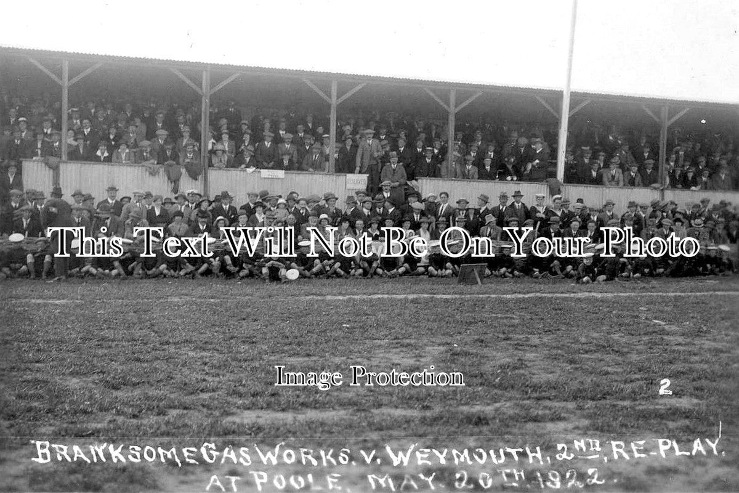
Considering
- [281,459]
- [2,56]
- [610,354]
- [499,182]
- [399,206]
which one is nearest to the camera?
[281,459]

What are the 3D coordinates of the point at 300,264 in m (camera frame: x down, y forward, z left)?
(0.18, 7.48, 0.69)

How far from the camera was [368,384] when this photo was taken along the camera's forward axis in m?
4.70

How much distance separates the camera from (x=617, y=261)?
5746 millimetres

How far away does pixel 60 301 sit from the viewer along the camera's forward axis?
652 cm

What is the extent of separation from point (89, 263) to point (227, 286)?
1.69 meters

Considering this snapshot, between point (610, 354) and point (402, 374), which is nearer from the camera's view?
point (402, 374)

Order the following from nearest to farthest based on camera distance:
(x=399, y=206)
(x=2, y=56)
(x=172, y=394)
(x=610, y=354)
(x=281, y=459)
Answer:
(x=281, y=459), (x=172, y=394), (x=610, y=354), (x=2, y=56), (x=399, y=206)

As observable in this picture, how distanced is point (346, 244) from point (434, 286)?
995mm

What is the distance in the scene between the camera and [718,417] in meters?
4.67

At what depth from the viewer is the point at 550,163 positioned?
1316 centimetres

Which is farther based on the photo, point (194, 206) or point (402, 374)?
point (194, 206)

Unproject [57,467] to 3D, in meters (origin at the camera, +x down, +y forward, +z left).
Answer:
(1.15, 3.91, 1.62)

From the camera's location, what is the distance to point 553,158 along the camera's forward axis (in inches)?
554

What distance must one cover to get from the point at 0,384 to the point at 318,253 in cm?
272

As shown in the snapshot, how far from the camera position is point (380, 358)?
530 centimetres

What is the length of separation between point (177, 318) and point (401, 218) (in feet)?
8.80

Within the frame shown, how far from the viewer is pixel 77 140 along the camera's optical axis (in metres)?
12.4

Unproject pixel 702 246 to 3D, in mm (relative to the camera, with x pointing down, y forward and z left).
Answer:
(2, 5445, -2421)

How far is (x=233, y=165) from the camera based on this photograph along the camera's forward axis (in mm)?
12852

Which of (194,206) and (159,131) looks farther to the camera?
(159,131)

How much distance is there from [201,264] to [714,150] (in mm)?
4732

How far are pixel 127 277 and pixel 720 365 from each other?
16.4ft
